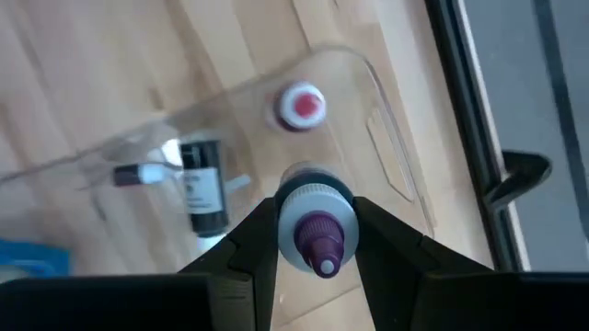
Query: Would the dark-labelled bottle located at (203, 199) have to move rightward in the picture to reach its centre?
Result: yes
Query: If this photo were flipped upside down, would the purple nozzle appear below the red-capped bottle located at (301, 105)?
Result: no
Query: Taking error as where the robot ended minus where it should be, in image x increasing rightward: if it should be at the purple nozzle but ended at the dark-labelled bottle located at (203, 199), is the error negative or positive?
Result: negative
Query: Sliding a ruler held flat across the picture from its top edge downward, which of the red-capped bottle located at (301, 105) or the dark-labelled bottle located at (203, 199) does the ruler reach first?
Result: the red-capped bottle
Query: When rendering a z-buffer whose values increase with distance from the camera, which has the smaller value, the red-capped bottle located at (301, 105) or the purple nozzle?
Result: the purple nozzle
